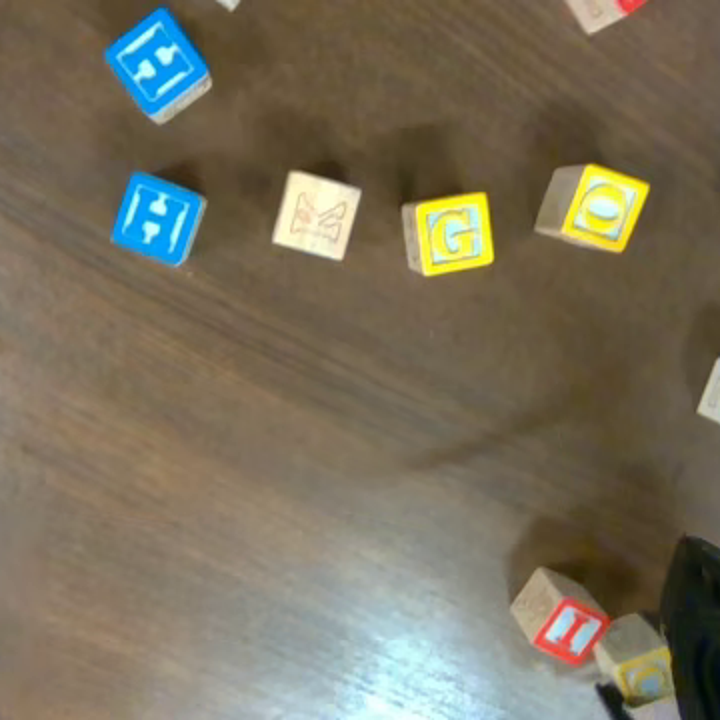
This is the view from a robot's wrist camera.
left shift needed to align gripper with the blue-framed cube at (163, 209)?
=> Yes.
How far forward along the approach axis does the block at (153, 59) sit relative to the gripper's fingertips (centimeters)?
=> 20.7 centimeters.
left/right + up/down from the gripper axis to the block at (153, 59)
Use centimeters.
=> Left: 5.9 centimeters; up: 6.7 centimeters.
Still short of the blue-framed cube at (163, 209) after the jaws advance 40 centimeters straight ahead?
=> No.
